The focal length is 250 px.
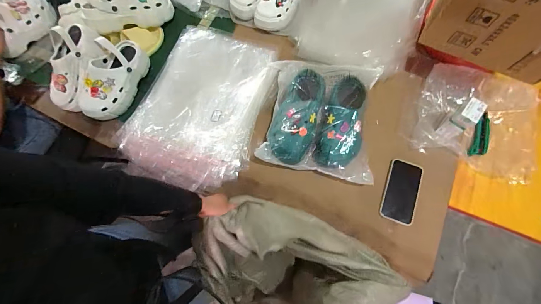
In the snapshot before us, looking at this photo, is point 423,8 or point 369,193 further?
point 423,8

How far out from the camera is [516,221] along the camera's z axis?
24.23 inches

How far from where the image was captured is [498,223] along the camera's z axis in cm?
62.2

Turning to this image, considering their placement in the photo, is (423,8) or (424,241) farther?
(423,8)

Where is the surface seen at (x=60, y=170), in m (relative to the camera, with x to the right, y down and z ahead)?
(-0.540, 0.048, 0.643)

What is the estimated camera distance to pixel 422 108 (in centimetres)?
70.4

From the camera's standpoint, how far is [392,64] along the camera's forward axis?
702 millimetres

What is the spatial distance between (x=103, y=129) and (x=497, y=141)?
42.81 inches

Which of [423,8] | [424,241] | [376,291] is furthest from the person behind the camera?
[423,8]

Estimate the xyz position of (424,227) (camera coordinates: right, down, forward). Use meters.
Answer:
(0.377, 0.185, 0.612)

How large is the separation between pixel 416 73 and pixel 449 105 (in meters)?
0.148

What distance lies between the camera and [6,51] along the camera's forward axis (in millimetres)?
800

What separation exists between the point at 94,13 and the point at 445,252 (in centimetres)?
156.7

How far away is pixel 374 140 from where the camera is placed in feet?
2.264

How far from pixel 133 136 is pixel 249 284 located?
0.799m

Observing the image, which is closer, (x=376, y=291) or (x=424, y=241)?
(x=376, y=291)

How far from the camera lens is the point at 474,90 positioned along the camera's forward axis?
678 millimetres

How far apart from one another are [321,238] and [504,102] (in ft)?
2.118

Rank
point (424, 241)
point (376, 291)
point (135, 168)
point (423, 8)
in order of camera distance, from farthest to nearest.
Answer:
point (423, 8), point (135, 168), point (424, 241), point (376, 291)

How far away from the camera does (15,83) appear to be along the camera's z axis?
0.801 metres

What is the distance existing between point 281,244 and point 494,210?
0.546 m

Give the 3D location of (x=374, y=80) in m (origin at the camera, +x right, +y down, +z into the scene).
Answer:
(0.291, -0.201, 0.701)

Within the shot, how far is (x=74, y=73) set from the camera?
0.710 meters
